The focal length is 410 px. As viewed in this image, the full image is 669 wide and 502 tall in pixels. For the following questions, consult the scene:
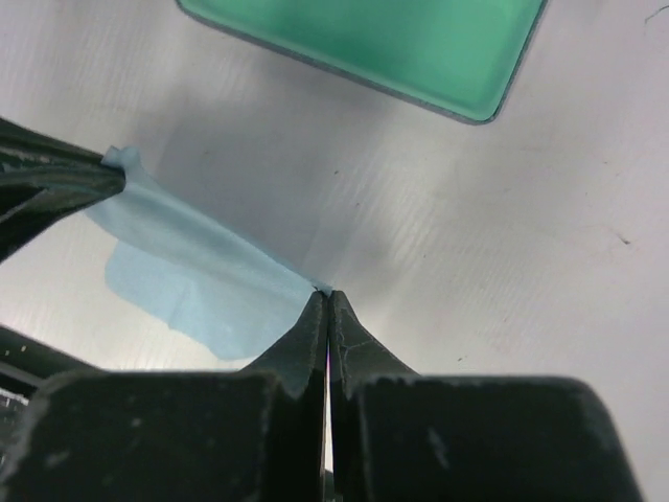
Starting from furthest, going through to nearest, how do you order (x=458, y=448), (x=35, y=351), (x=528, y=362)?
(x=35, y=351)
(x=528, y=362)
(x=458, y=448)

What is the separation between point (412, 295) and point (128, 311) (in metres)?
0.168

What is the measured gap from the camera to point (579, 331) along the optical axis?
230 mm

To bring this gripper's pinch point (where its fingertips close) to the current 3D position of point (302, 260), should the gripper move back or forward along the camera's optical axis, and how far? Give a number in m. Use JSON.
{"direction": "forward", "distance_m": 0.080}

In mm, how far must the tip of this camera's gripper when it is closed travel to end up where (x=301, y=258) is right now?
82

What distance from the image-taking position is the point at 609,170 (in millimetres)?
209

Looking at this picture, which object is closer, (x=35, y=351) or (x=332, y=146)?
(x=332, y=146)

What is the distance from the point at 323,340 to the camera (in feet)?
0.324

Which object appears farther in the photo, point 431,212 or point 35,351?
point 35,351

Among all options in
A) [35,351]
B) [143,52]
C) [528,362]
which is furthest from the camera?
[35,351]

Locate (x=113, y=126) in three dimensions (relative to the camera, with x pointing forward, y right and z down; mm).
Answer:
(218, -119, -68)

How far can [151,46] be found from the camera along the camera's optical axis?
0.680 feet

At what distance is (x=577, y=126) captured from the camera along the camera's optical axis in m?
0.205

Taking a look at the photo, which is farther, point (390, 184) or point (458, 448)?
point (390, 184)

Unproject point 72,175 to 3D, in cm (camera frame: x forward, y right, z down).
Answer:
(14.0, -9.1, -2.7)

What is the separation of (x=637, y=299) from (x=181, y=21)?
0.932 feet

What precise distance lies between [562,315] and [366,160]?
14.0 cm

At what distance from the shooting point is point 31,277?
241 millimetres

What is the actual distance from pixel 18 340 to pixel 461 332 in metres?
0.276

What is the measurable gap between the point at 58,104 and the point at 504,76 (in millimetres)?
232

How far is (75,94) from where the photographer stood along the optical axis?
0.215 m

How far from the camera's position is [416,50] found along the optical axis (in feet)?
0.655

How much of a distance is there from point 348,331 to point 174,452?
0.074 m

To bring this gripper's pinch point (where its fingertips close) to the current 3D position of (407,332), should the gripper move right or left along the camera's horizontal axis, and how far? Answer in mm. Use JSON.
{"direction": "right", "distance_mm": 44}

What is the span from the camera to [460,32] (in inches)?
7.75

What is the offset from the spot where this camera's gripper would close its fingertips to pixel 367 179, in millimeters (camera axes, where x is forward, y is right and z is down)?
(67, 19, -56)

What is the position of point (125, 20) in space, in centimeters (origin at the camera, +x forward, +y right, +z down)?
(20.5, -10.6, -11.8)
